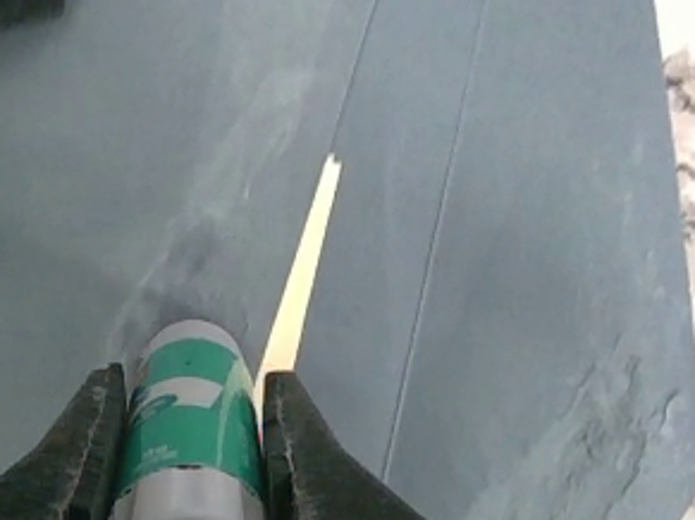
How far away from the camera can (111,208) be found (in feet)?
0.525

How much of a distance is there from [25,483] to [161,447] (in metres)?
0.018

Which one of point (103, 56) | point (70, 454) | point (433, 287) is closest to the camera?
point (70, 454)

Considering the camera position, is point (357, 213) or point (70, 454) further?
point (357, 213)

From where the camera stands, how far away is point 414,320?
176mm

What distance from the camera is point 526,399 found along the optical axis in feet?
0.604

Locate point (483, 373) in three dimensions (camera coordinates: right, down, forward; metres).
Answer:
(0.025, 0.022, 0.181)

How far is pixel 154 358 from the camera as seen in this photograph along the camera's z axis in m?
0.144

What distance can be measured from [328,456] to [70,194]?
76 millimetres

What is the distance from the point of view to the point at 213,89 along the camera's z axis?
16.0 cm

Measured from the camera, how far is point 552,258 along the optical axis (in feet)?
0.589

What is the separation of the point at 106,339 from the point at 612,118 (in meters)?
0.100

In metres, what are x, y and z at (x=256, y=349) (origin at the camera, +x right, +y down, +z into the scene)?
(-0.017, 0.016, 0.170)

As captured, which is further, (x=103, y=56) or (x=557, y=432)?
(x=557, y=432)

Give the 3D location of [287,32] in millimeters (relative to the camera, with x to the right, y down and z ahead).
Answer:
(-10, -39, 161)

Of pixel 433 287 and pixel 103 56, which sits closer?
pixel 103 56

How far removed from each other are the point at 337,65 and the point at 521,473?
8.6 centimetres

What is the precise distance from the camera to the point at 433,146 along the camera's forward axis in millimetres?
171

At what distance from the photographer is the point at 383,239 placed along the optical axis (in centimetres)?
17.1

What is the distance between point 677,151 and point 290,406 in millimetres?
96

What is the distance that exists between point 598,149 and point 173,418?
0.099 meters

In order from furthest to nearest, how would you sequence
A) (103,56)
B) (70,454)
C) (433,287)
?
(433,287)
(103,56)
(70,454)

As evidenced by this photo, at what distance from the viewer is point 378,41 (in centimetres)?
16.5
